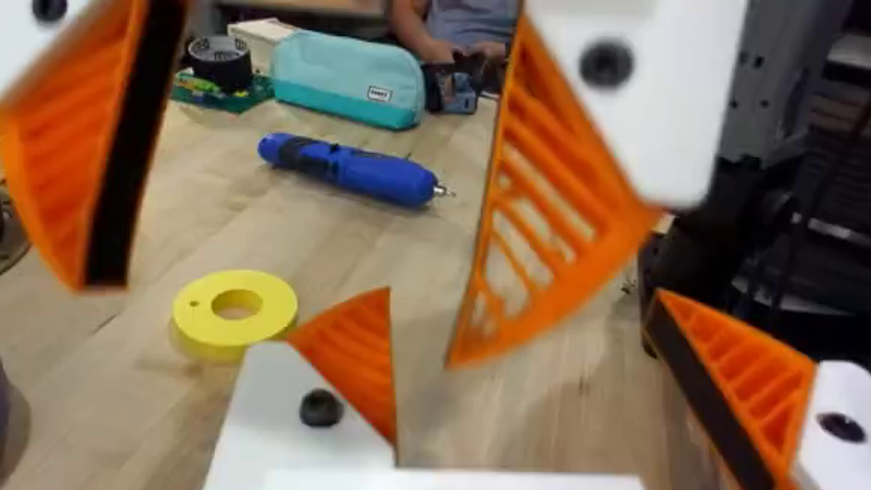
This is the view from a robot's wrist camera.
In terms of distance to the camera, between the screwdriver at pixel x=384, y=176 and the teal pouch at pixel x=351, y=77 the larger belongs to the teal pouch.
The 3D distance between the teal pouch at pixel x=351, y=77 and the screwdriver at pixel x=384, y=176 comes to 25.9 cm.
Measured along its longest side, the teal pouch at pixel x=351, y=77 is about 22.9 cm.
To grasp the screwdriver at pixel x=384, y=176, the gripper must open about 4.4 cm.
